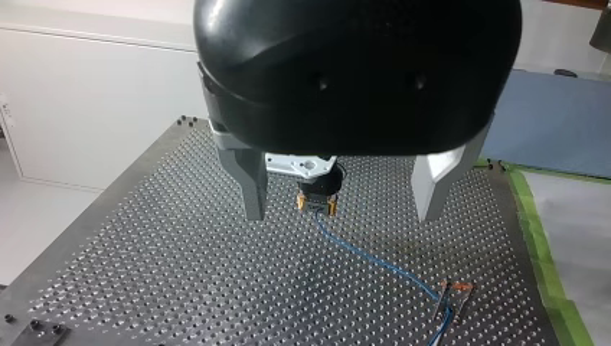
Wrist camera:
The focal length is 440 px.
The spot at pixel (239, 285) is 0.0 inches above the table.
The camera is 19.5 inches above the table.
